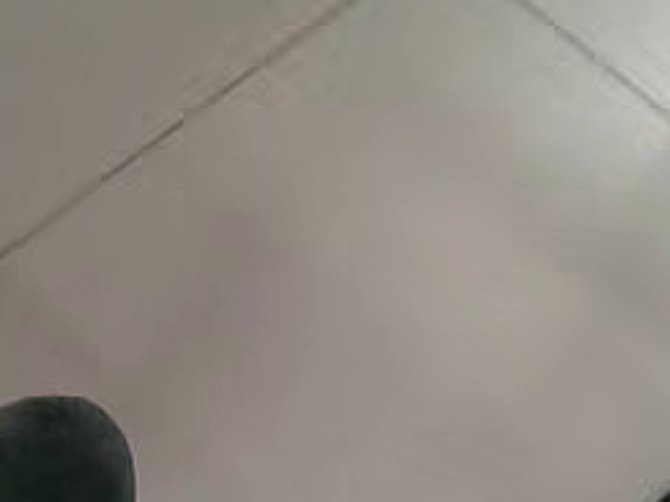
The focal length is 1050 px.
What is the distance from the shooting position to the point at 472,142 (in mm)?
858

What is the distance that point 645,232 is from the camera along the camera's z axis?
825 millimetres

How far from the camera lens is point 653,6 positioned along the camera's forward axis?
921mm

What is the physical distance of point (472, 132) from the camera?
2.826 feet

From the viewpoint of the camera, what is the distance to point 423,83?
0.880 m

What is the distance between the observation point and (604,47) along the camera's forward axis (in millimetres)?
900

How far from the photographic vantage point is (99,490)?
0.092 metres

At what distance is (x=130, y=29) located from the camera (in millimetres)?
888
